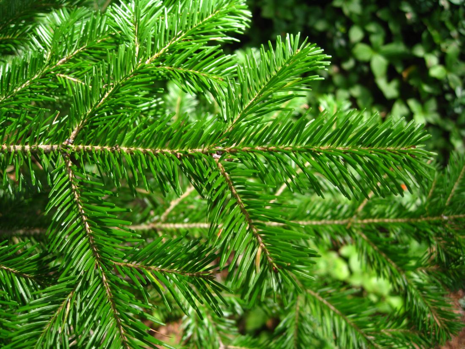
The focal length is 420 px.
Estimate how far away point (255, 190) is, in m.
0.271
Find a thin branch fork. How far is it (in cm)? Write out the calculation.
Pixel: (247, 218)
Endpoints: (217, 158), (273, 269)
Size in the image = sqrt((273 - 217)**2 + (269 - 158)**2) = 124 px
True size ~ 8.0 cm
Distance = focal length * true size / size in the image = 420 * 8.0 / 124 = 27.1 cm
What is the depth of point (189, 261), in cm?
28.5
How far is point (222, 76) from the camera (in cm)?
32.0
